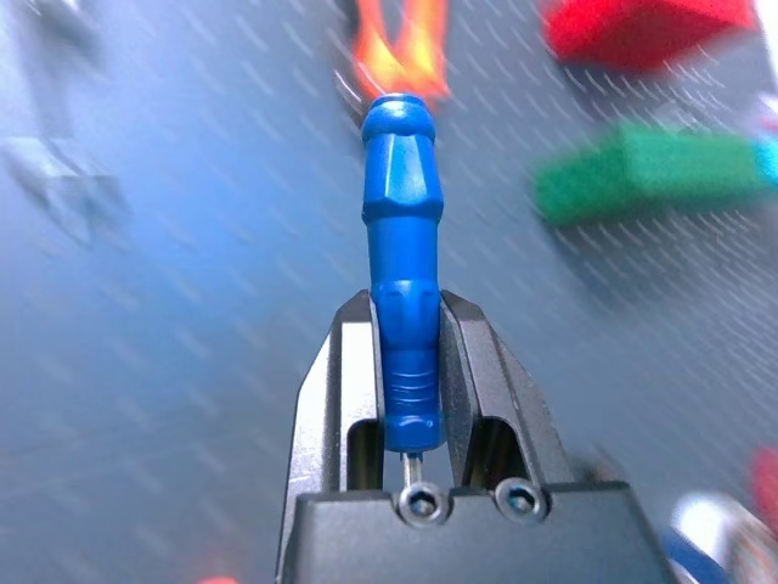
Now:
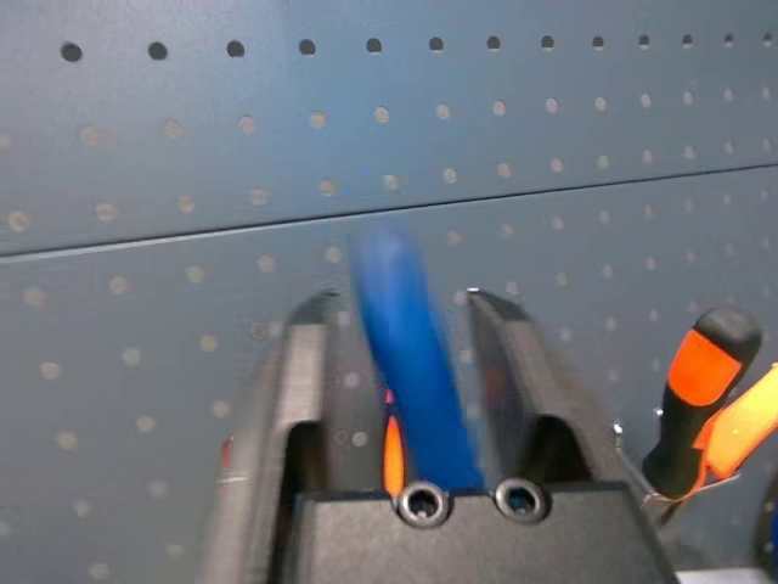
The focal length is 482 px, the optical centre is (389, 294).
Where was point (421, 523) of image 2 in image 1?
on the gripper
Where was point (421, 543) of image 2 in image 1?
on the gripper
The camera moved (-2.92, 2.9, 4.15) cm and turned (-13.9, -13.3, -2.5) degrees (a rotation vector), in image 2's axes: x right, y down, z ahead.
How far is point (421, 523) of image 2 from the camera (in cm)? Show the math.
Match in image 1: it moves with the camera, so can't triangulate
Estimated depth ≈ 5.7 cm
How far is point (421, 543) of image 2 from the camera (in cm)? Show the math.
Match in image 1: it moves with the camera, so can't triangulate
Estimated depth ≈ 5.5 cm
